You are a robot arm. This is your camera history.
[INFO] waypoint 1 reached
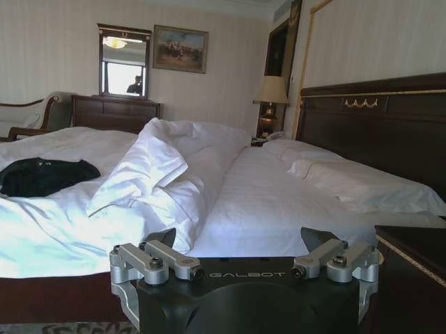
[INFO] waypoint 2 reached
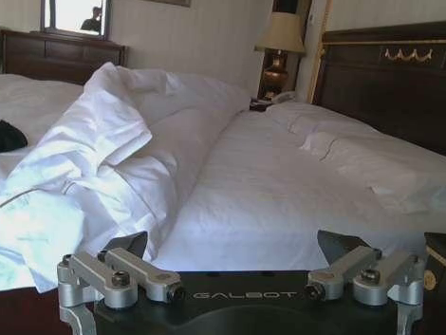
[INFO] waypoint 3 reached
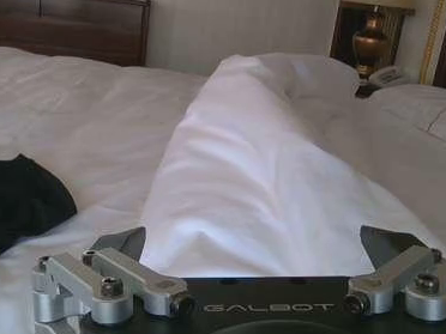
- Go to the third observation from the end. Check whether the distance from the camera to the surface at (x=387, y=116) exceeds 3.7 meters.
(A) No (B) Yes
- A
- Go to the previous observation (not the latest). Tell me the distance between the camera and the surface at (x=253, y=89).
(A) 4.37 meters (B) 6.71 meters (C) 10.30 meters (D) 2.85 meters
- A
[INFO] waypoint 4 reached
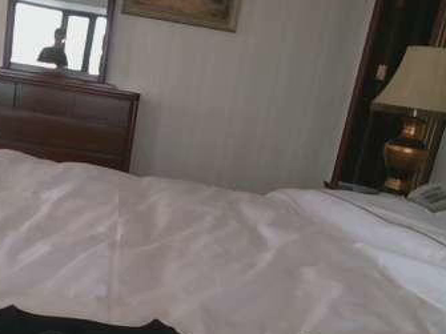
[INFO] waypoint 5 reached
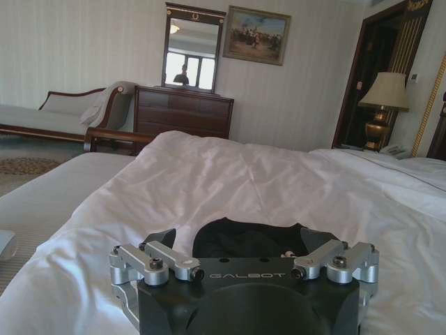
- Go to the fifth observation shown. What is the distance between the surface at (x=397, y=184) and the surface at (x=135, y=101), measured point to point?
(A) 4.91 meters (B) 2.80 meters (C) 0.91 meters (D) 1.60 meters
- B
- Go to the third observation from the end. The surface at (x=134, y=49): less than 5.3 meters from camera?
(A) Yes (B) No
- A
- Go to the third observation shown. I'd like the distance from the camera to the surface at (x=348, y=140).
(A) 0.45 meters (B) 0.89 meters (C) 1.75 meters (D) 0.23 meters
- B
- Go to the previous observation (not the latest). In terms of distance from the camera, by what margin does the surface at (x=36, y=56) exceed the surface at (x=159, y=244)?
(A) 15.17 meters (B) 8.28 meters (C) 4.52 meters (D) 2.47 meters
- D
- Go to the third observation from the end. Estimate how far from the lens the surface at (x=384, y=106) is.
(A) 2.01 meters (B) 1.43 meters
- A
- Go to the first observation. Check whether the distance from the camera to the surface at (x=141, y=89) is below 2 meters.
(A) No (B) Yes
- A
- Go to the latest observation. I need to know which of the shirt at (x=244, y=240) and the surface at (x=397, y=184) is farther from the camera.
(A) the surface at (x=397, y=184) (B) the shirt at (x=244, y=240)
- A
